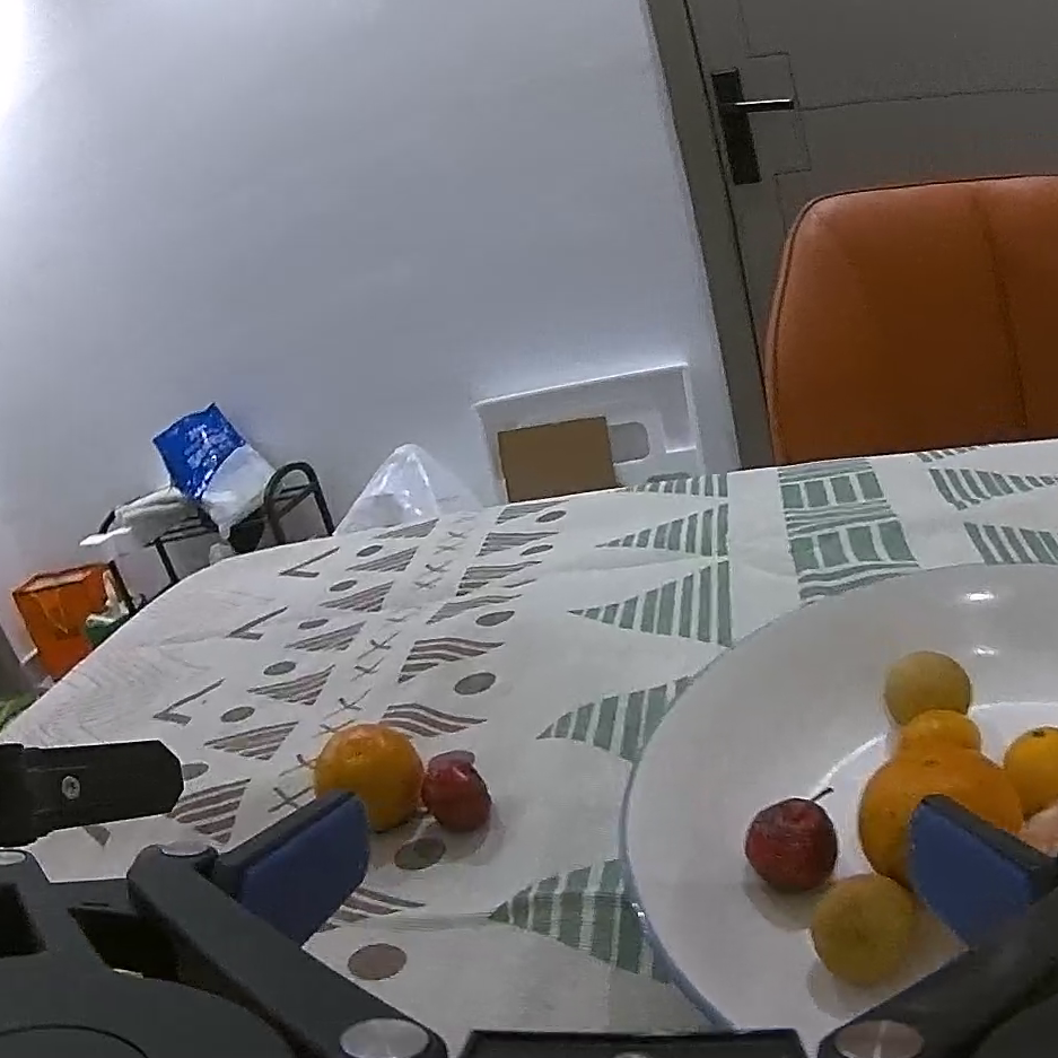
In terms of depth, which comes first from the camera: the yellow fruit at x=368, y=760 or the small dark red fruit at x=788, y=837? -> The small dark red fruit.
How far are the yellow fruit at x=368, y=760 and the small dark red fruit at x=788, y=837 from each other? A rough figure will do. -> About 6 inches.
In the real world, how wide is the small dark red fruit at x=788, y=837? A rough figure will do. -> About 1 inch.
